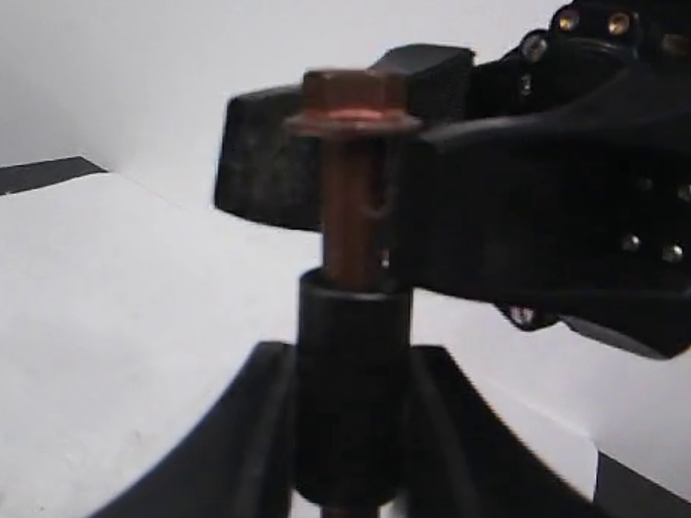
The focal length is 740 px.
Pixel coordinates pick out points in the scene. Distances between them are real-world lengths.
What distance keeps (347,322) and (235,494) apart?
33mm

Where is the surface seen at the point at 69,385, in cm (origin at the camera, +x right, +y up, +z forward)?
(-18.5, -8.4, 50.8)

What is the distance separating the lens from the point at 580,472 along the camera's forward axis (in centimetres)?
67.1

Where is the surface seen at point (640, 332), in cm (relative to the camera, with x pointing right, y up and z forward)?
(5.5, -1.4, 14.1)

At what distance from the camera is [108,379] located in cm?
53.1

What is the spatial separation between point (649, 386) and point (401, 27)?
402 millimetres

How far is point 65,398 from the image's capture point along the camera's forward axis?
49.7cm

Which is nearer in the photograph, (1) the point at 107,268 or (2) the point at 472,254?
(2) the point at 472,254

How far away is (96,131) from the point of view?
0.849 meters

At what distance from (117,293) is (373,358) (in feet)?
1.851

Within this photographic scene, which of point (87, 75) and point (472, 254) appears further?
point (87, 75)

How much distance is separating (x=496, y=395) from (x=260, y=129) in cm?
64.7

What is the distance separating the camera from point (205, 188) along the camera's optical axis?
82.1 centimetres

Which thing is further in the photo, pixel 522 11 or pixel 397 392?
pixel 522 11

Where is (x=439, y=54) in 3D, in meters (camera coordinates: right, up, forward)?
(0.022, 0.048, 0.172)

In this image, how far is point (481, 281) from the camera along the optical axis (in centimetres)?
11.6

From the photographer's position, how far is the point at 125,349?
0.568 metres

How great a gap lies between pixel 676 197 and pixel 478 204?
50mm

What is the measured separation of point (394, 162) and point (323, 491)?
4.9 centimetres

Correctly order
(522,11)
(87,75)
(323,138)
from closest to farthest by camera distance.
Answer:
(323,138), (522,11), (87,75)

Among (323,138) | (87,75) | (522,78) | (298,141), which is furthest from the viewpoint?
(87,75)

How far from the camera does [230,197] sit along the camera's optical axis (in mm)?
129

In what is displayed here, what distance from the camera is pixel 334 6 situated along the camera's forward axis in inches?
27.24
